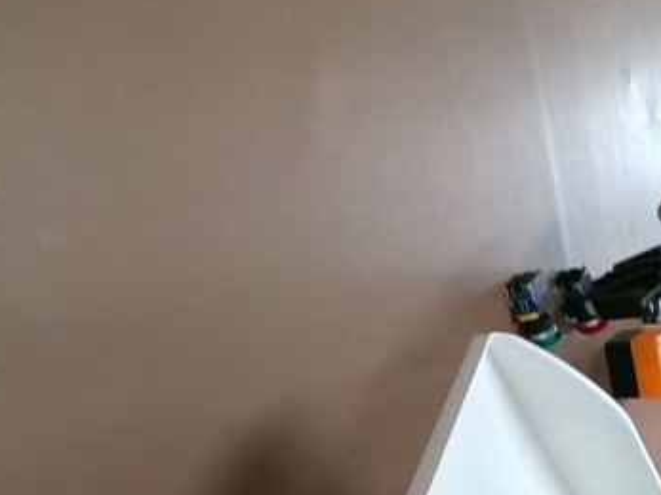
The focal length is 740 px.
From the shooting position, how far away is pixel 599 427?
455 millimetres

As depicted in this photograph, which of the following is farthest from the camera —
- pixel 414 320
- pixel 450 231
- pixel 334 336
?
pixel 450 231

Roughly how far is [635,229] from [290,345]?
2.596 feet

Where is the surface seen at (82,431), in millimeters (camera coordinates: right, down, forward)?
(-131, 97, 377)

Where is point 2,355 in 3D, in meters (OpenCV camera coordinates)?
(-0.161, 0.053, 0.350)

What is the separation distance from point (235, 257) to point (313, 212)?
0.091 m

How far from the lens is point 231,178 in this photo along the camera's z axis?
1.612ft

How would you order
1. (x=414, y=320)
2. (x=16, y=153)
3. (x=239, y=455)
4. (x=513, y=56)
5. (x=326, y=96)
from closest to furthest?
(x=16, y=153)
(x=239, y=455)
(x=326, y=96)
(x=414, y=320)
(x=513, y=56)

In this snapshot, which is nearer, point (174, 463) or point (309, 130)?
point (174, 463)

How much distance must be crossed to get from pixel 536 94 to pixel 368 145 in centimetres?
36.9

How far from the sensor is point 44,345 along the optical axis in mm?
368

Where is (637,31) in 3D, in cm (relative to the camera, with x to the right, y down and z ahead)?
(49.6, -34.8, 126.6)

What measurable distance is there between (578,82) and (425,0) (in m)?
0.376

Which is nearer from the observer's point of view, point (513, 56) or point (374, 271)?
point (374, 271)

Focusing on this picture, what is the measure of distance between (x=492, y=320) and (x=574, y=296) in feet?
0.389

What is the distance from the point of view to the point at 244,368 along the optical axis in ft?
1.555

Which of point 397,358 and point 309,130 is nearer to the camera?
point 309,130

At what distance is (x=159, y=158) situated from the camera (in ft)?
1.463

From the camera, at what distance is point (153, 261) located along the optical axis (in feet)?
1.414

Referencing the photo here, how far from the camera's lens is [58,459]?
1.189 feet

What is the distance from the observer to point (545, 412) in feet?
1.473

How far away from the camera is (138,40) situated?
0.447 metres

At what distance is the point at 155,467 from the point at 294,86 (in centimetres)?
29.4
